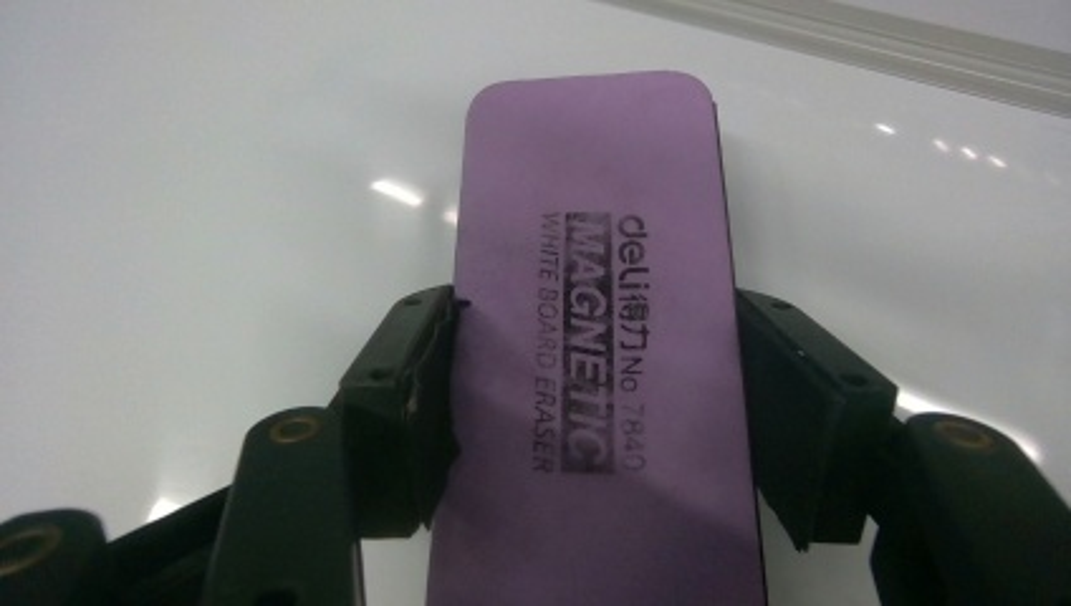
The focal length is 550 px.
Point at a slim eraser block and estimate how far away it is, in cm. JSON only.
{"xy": [597, 511], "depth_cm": 7.7}
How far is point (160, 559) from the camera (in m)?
0.059
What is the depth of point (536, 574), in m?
0.076
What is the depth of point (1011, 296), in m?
0.119
